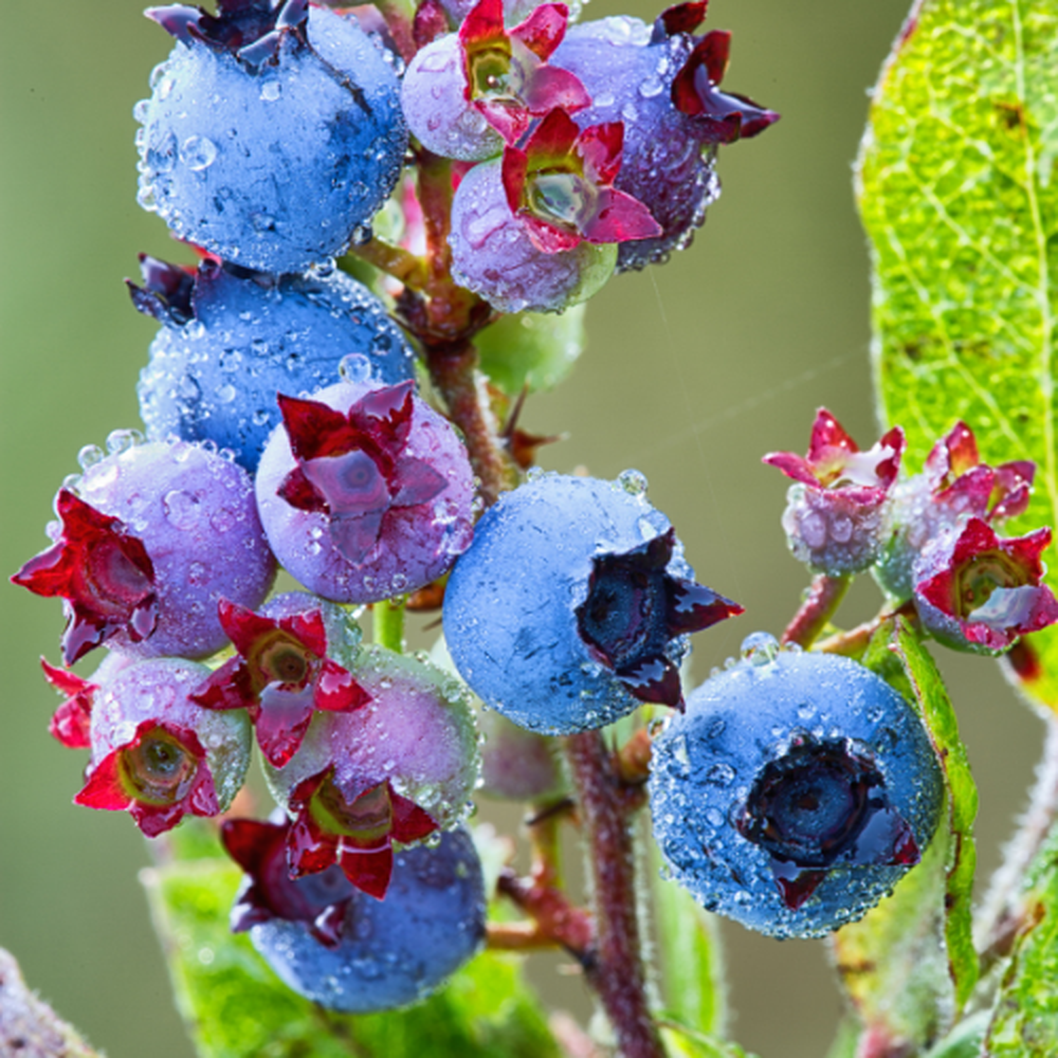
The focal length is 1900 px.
how long the dew-covered leaf seen at (957, 805) in real life
[cm]
1.4 cm
Before I do anything, I need to know how wide the blueberry seen at (794, 792) is. [cm]
1.0 cm
What's the distance to the berry calyx opening seen at (356, 466) from the camera position?
A: 10.2 cm
B: 3.8 cm
C: 6.2 cm
C
